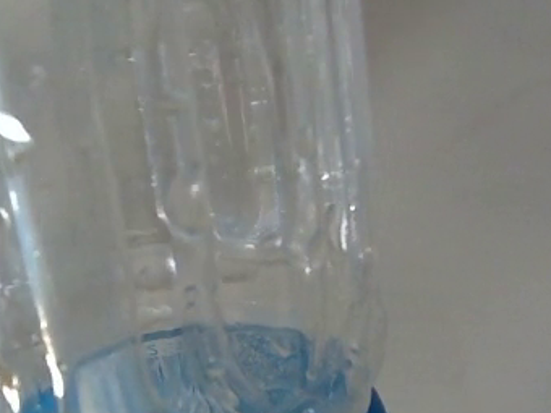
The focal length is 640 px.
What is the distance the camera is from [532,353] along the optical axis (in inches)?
10.95

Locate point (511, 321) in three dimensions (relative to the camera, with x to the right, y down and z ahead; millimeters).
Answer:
(101, 50, 286)

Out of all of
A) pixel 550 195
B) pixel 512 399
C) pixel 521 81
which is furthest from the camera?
pixel 521 81

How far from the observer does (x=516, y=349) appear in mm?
281

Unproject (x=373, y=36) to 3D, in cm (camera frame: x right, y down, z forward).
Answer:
(5.4, -9.5, 37.5)

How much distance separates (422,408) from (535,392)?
4.7cm

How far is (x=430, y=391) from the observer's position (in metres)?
0.29

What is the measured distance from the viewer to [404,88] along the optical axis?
0.35 m

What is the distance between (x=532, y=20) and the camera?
0.33 m

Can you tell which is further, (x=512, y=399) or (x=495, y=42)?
(x=495, y=42)

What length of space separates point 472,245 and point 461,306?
0.096 feet

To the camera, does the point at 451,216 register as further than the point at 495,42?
No

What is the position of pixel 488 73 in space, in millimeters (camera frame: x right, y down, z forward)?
(103, -65, 334)

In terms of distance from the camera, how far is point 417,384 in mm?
295

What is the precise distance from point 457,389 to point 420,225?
0.262ft

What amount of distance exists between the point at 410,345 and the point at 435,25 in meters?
0.17

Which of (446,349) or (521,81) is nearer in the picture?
(446,349)

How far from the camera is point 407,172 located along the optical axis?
13.20 inches

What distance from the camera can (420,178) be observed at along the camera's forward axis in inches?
13.03

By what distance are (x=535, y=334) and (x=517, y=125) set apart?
99mm

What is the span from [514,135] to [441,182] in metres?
0.04

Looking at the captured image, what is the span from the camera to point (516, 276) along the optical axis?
0.961 feet

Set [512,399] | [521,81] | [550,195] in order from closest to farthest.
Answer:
[512,399], [550,195], [521,81]
